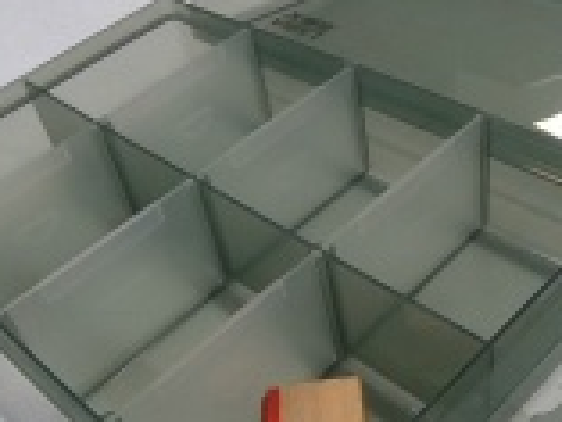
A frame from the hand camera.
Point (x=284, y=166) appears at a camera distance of 23.8 cm.
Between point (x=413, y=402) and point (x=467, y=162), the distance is 6.8 cm.
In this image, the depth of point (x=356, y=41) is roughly 32.8 cm.
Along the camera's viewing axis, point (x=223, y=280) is 23.7 cm out.
